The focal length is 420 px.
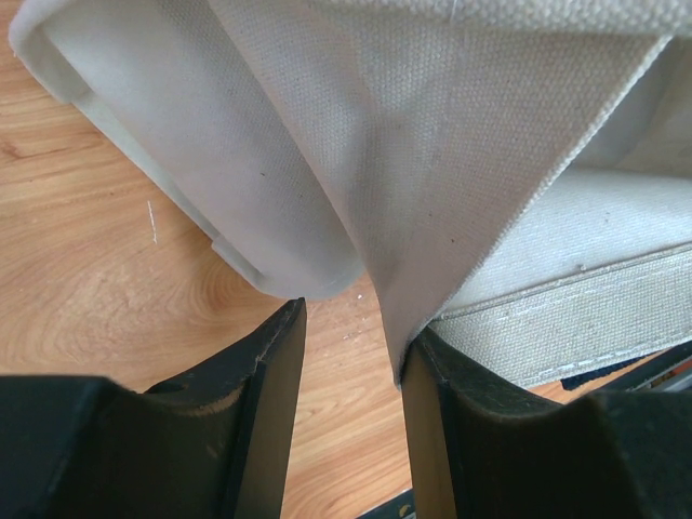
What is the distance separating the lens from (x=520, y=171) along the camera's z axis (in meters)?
0.07

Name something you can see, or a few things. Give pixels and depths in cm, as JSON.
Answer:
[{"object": "canvas bag", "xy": [454, 142], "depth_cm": 8.1}]

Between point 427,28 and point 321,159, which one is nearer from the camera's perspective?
point 427,28

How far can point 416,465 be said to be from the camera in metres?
0.10

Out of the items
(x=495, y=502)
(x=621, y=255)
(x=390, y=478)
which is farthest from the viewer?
(x=390, y=478)

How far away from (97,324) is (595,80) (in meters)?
0.23

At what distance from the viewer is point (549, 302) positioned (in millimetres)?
126

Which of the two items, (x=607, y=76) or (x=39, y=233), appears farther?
(x=39, y=233)

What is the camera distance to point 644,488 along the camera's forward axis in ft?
0.10

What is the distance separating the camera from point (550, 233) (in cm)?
13.2

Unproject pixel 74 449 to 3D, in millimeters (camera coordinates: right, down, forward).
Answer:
(-22, 14, 32)

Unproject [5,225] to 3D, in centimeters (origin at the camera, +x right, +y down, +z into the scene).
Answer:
(-15.9, -1.7, 19.1)

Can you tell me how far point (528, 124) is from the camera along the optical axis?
7.0 centimetres

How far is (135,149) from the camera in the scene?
0.21 metres

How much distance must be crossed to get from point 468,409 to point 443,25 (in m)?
0.06

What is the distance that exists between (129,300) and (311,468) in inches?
5.71

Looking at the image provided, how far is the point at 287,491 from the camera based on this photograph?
9.87 inches

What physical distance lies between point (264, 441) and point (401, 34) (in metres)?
0.08
